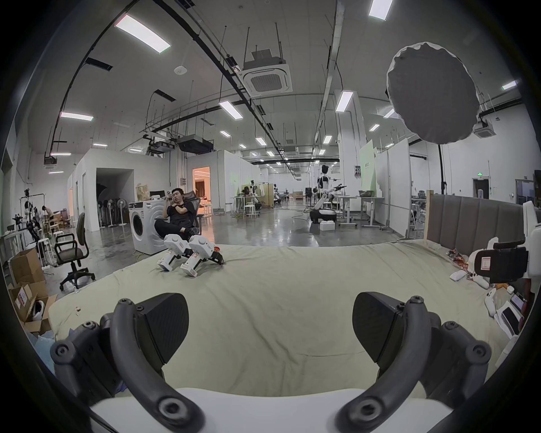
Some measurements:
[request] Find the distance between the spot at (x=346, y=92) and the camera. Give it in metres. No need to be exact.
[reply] 2.90 m from the camera.
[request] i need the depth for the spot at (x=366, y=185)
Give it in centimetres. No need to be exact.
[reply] I'd say 365 cm.
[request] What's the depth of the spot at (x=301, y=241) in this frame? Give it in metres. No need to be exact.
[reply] It's roughly 2.80 m from the lens.
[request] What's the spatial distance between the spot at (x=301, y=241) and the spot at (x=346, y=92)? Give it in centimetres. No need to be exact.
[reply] Close to 378 cm.
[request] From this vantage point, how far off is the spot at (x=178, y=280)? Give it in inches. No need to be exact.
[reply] 24 in from the camera.
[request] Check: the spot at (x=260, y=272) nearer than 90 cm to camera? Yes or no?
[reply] yes
